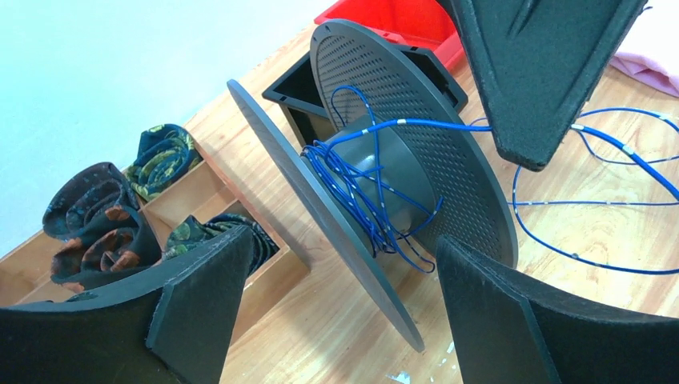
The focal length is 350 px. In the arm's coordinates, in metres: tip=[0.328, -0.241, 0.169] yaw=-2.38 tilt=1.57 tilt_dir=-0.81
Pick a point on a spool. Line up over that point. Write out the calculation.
Spool: pixel (432, 159)
Going straight down, the gripper lands at: (407, 344)
Gap right in the image: about 0.043 m
Gap up in the image: about 0.048 m
Image right, in the arm's axes = (cos(yaw), sin(yaw)) = (cos(-2.38), sin(-2.38)) = (-0.724, -0.690)
Image up, in the arm's axes = (-sin(yaw), cos(yaw)) = (0.690, -0.724)
Move = gap right * image right + gap up * image up = 0.043 * (-0.724, -0.690) + 0.048 * (0.690, -0.724) = (0.002, -0.064) m
New position = tip + move = (0.328, -0.241) + (0.002, -0.064) = (0.330, -0.305) m
Length of the move = sqrt(0.002^2 + (-0.064)^2) = 0.064 m
Already lined up (within 0.02 m)? 0.064 >= 0.02, so no
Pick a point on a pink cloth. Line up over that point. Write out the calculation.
Pink cloth: pixel (647, 55)
Going straight down, the gripper lands at: (407, 344)
Gap right in the image: about 0.258 m
Gap up in the image: about 0.235 m
Image right, in the arm's axes = (cos(yaw), sin(yaw)) = (cos(-2.38), sin(-2.38)) = (-0.724, -0.690)
Image up, in the arm's axes = (-sin(yaw), cos(yaw)) = (0.690, -0.724)
Move = gap right * image right + gap up * image up = 0.258 * (-0.724, -0.690) + 0.235 * (0.690, -0.724) = (-0.025, -0.348) m
New position = tip + move = (0.328, -0.241) + (-0.025, -0.348) = (0.303, -0.589) m
Length of the move = sqrt((-0.025)^2 + (-0.348)^2) = 0.349 m
Already lined up (within 0.02 m)? 0.349 >= 0.02, so no
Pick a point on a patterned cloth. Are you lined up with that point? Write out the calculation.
Patterned cloth: pixel (168, 156)
Going straight down, the gripper lands at: (407, 344)
Gap right in the image: about -0.266 m
Gap up in the image: about 0.227 m
Image right, in the arm's axes = (cos(yaw), sin(yaw)) = (cos(-2.38), sin(-2.38)) = (-0.724, -0.690)
Image up, in the arm's axes = (-sin(yaw), cos(yaw)) = (0.690, -0.724)
Move = gap right * image right + gap up * image up = -0.266 * (-0.724, -0.690) + 0.227 * (0.690, -0.724) = (0.349, 0.019) m
New position = tip + move = (0.328, -0.241) + (0.349, 0.019) = (0.677, -0.222) m
Length of the move = sqrt(0.349^2 + 0.019^2) = 0.350 m
Lined up (within 0.02 m)? 0.350 >= 0.02, so no
